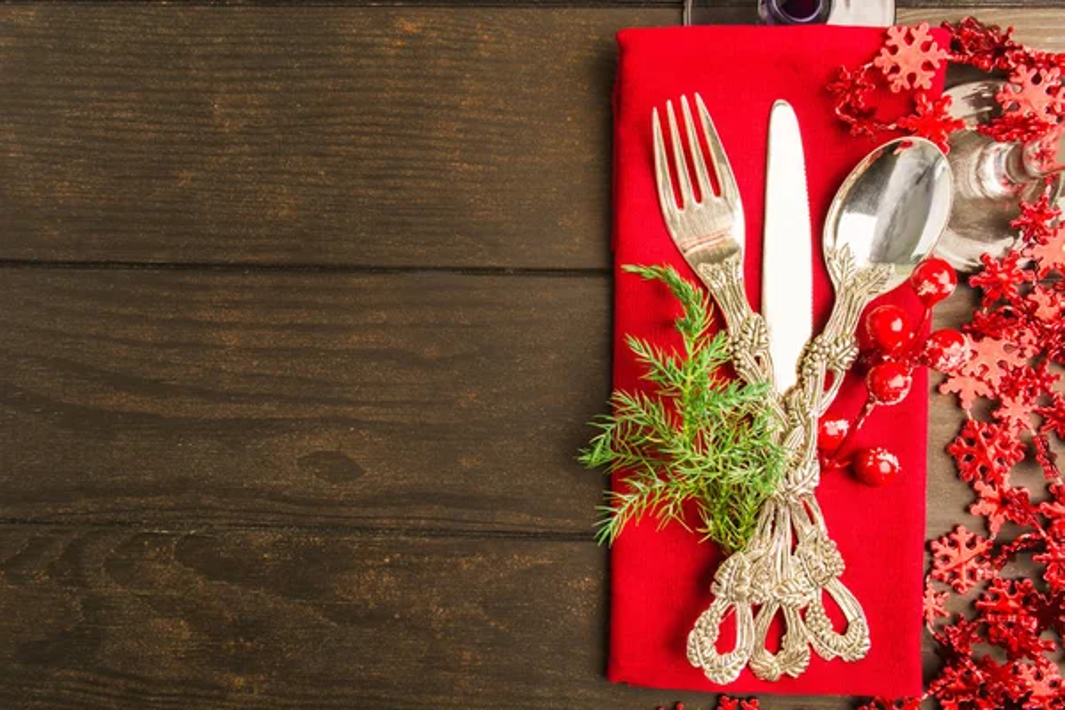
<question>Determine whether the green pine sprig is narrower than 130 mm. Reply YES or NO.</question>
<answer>YES</answer>
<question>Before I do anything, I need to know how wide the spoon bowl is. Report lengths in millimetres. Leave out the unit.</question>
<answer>39</answer>
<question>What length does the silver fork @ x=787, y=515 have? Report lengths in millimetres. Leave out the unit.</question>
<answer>213</answer>
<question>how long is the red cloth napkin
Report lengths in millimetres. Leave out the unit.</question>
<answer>247</answer>
